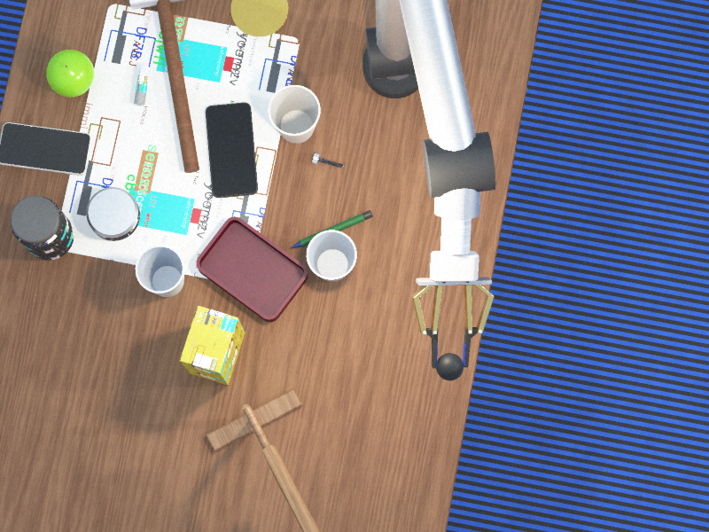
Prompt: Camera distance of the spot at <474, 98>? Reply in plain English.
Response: The photo places the spot at <474, 98> at a depth of 293 centimeters.

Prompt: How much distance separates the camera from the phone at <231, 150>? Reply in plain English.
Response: The phone at <231, 150> is at a depth of 290 centimeters.

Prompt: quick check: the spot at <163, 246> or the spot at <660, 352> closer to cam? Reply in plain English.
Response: Of the spot at <163, 246> and the spot at <660, 352>, the shallower in depth is the spot at <163, 246>.

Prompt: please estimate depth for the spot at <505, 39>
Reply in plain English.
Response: Along the camera's viewing axis, the spot at <505, 39> is 295 centimeters out.

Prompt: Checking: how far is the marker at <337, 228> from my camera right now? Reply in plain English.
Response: The estimated depth of the marker at <337, 228> from the camera is 288 centimeters.

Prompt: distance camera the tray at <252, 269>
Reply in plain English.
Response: The tray at <252, 269> lies at roughly 287 centimeters from the camera.

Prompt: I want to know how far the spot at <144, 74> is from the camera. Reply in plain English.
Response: The spot at <144, 74> lies at roughly 292 centimeters from the camera.

